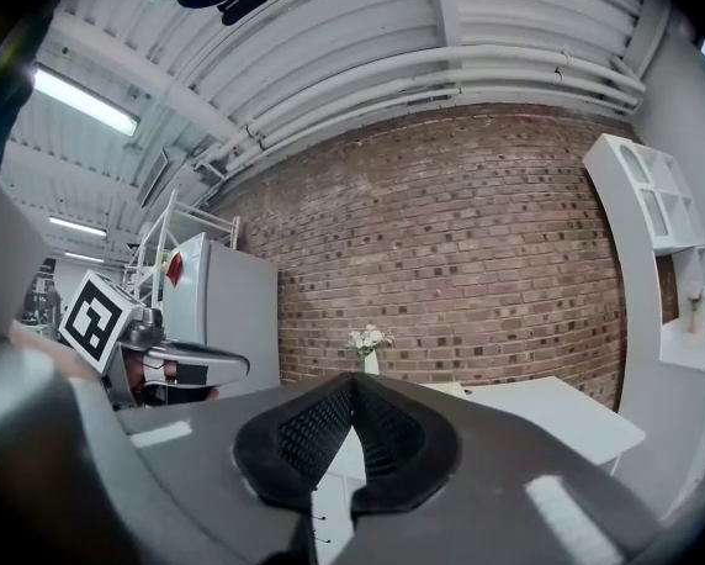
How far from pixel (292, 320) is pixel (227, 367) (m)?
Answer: about 1.078 meters
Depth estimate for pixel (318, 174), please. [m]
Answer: about 1.287 meters
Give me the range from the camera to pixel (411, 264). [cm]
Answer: about 95.1 centimeters
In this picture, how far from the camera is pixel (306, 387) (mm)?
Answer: about 84 millimeters
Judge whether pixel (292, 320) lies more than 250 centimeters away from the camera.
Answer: no
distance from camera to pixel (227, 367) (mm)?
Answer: about 156 millimeters
